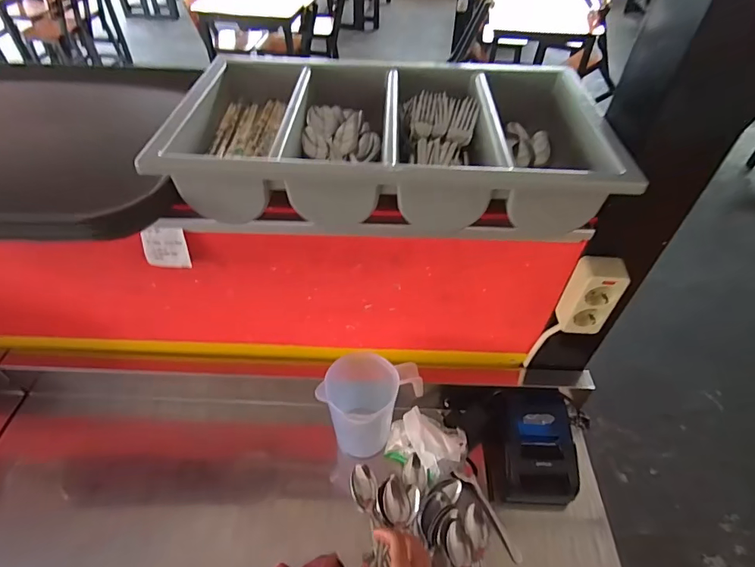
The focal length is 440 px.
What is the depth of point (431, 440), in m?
0.680
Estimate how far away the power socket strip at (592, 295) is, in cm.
58.7
